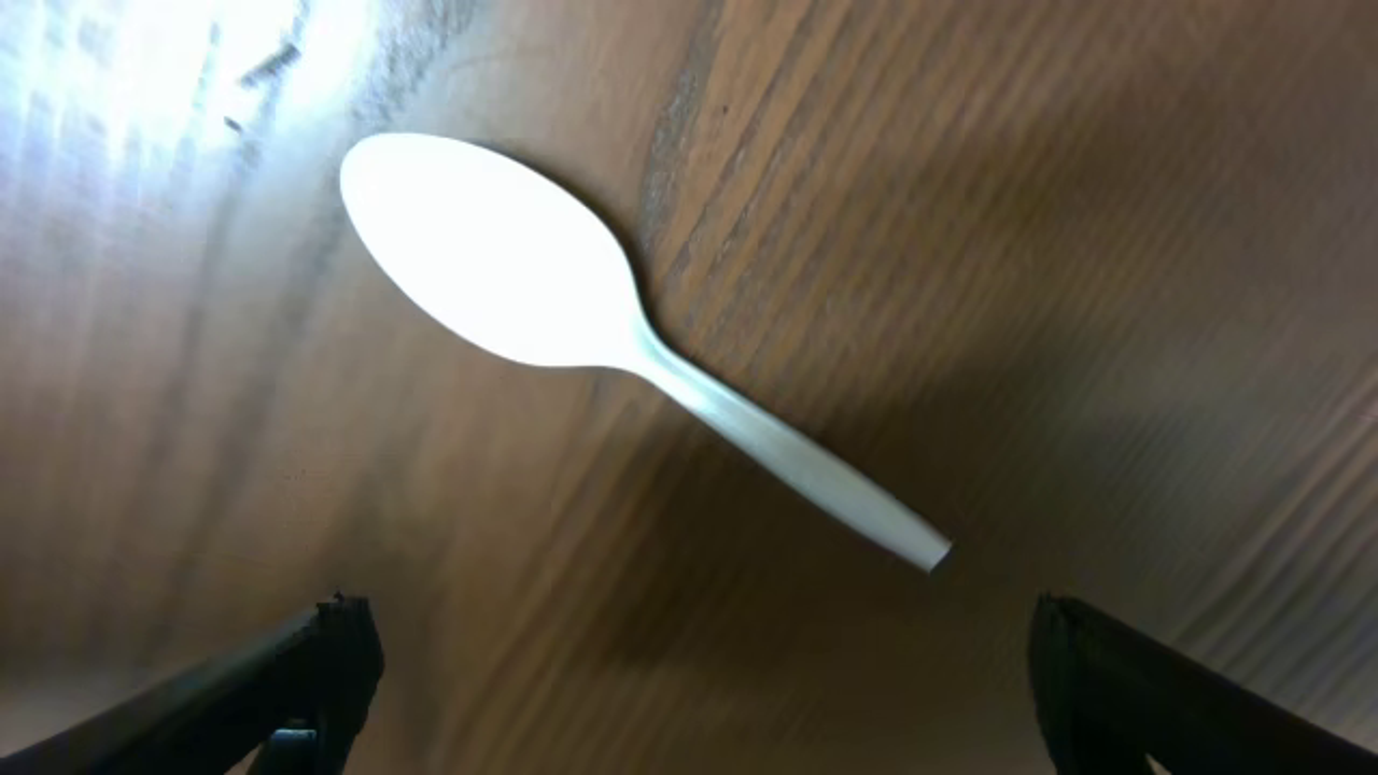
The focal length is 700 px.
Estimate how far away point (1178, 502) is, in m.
0.193
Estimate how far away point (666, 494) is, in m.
0.178
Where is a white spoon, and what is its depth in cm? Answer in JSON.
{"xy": [489, 246], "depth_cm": 14.9}
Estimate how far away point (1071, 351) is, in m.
0.174
